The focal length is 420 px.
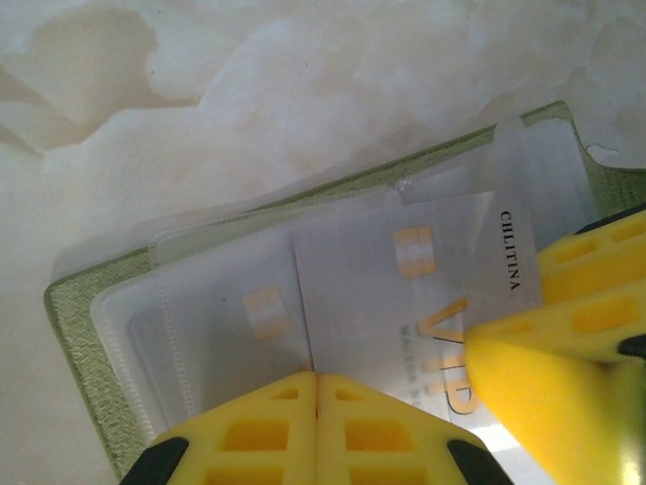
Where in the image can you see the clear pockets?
(194,325)

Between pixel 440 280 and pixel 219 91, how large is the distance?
6.8 centimetres

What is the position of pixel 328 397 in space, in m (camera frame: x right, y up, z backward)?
(0.001, -0.029, -0.078)

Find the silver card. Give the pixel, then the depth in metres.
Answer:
(405,305), 0.096 metres

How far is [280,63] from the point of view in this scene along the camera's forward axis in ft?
0.344

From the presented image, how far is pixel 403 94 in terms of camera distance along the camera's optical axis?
0.118 meters

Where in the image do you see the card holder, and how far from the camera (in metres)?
(77, 336), 0.084 metres

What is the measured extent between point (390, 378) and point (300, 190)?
5.0 centimetres

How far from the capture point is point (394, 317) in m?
0.096

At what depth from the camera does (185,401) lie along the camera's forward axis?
87 mm

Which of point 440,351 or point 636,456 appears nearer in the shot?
point 636,456

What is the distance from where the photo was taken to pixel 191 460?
5.8 cm

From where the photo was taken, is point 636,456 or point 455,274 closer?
point 636,456

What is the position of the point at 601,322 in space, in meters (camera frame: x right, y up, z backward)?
(0.051, -0.014, -0.076)

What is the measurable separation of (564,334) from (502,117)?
0.081 meters

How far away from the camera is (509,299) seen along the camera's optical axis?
0.096m

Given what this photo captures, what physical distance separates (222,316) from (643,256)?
0.091 m

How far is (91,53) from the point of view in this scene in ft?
0.291

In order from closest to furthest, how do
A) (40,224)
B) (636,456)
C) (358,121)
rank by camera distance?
(636,456)
(40,224)
(358,121)

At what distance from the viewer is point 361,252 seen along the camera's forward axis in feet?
0.314
